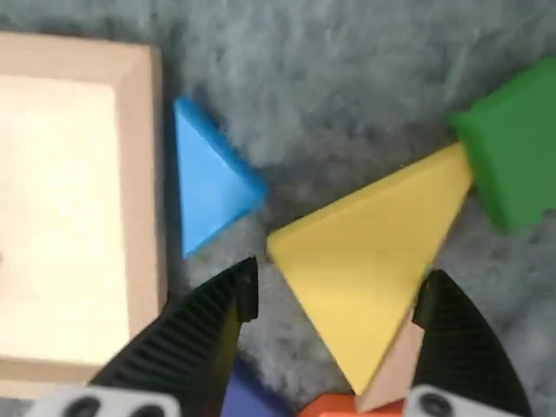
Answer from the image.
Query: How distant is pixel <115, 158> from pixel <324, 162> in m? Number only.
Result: 0.060
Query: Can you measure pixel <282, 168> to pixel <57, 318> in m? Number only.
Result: 0.093
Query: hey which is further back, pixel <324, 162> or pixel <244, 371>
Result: pixel <244, 371>
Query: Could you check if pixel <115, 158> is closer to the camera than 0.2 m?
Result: Yes.
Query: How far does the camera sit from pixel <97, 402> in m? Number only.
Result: 0.071
